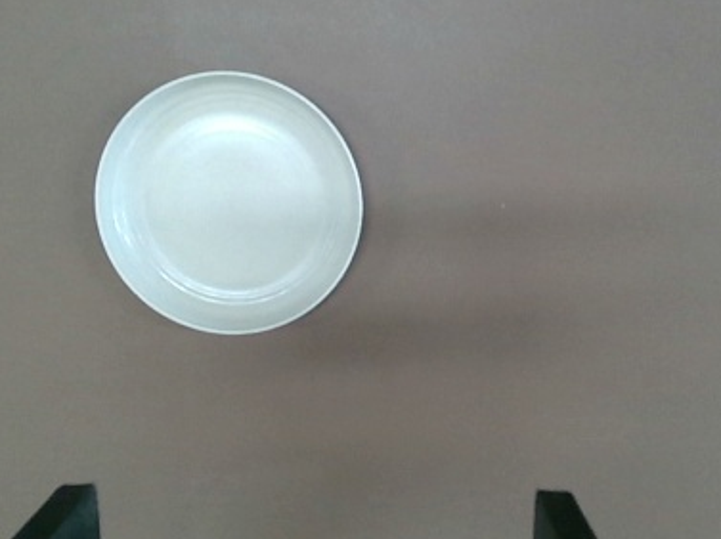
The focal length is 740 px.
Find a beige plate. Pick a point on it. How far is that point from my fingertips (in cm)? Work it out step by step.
Where the fingertips would meet: at (323, 505), depth ≈ 16.4 cm
Beige plate: at (230, 203), depth ≈ 57.1 cm
Ahead = object depth - fingertip depth = 57.1 - 16.4 = 40.7 cm
Right of the fingertips ≈ -9.8 cm
Down from the fingertips ≈ -8.5 cm
Distance = sqrt(ahead^2 + right^2 + down^2) = sqrt(40.7^2 + (-9.8)^2 + (-8.5)^2) = 42.7 cm
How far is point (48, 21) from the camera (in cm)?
54.6
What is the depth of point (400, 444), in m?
0.613
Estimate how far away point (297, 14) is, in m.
0.545
